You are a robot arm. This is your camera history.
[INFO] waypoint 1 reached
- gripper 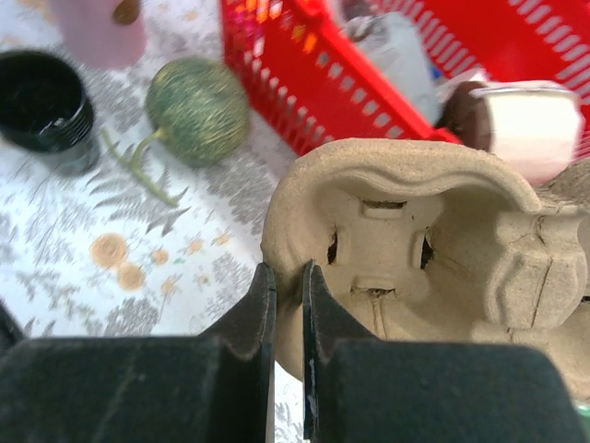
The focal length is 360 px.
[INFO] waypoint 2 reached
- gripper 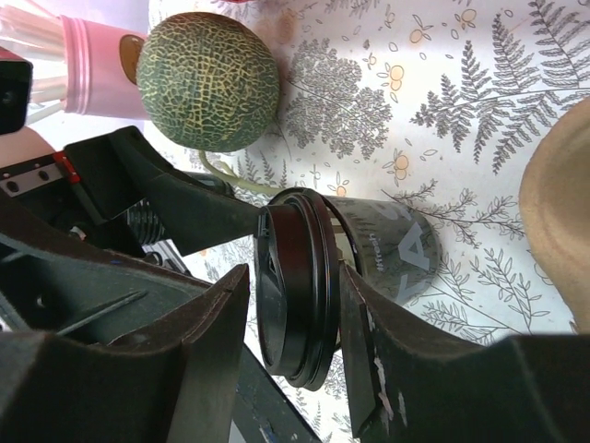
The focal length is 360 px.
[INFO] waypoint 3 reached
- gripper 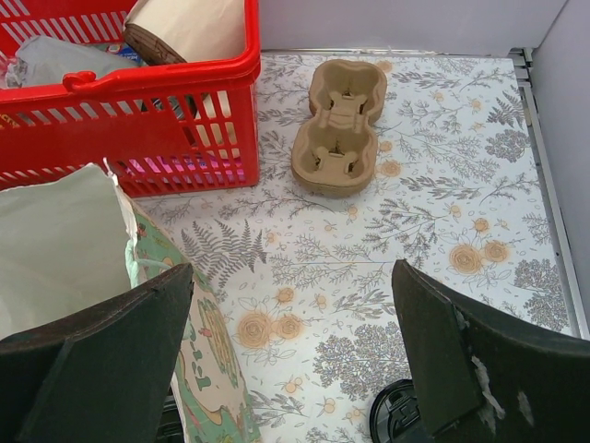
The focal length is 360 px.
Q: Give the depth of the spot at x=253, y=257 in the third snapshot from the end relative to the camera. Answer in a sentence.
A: I'd estimate 0.465 meters.
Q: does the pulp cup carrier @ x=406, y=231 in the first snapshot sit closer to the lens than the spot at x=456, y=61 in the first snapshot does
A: Yes.
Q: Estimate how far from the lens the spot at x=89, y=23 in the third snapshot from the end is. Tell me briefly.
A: Roughly 0.407 meters.
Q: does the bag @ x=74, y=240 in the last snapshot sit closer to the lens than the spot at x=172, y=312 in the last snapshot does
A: No.
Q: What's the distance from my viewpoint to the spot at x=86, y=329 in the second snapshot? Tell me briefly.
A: Around 0.172 meters.
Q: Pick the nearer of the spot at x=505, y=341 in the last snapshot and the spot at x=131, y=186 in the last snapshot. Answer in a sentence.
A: It looks like the spot at x=505, y=341 in the last snapshot is nearer.
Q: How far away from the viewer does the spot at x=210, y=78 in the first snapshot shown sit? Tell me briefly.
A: About 0.380 meters.
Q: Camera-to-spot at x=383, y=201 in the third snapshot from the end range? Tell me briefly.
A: About 0.167 meters.
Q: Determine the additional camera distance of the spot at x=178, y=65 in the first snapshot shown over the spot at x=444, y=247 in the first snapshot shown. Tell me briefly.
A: 0.217 meters.
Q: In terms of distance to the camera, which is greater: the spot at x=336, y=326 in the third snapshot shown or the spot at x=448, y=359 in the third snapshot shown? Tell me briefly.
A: Probably the spot at x=336, y=326 in the third snapshot shown.
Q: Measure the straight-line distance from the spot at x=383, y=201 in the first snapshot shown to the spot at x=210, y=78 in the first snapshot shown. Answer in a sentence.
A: It comes to 0.287 meters.
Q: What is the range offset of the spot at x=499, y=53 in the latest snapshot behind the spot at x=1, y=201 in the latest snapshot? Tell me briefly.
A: Roughly 0.395 meters.
